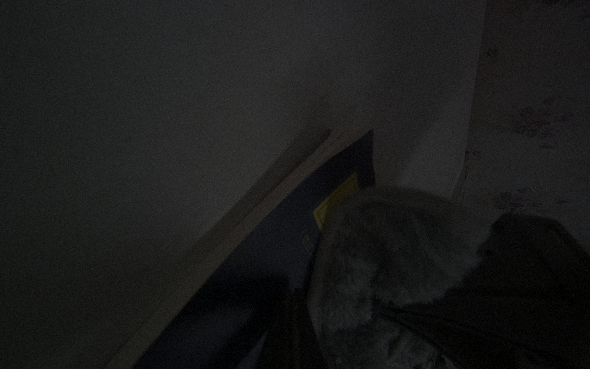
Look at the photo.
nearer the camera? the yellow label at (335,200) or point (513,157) the yellow label at (335,200)
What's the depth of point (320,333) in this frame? 114 mm
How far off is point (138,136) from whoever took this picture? 52 mm
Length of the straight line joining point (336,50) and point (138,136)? 89 mm
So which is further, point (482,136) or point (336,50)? point (482,136)
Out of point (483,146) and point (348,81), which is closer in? point (348,81)
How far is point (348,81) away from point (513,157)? 677 mm
